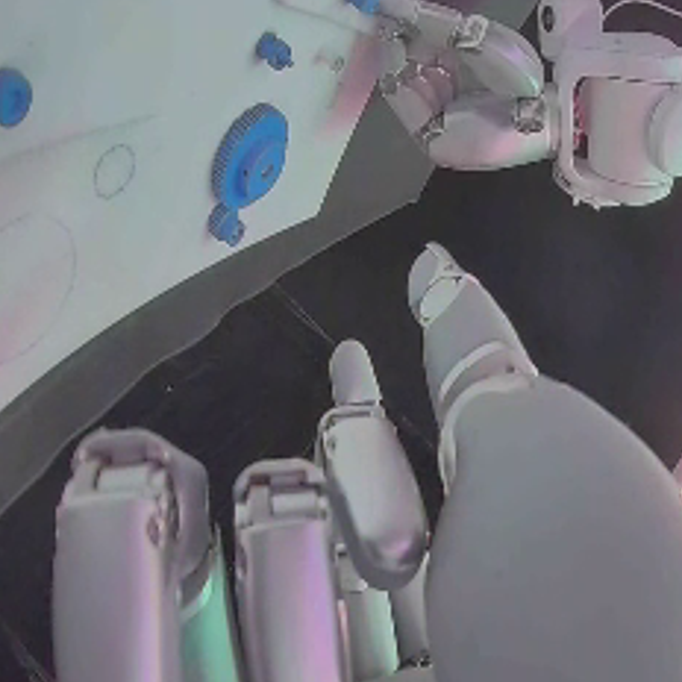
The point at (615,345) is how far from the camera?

36.6 inches

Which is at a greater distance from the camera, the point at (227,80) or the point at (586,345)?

the point at (586,345)

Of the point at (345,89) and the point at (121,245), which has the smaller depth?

the point at (121,245)

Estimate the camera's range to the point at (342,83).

12.4 inches

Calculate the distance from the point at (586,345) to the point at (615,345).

3.8 inches

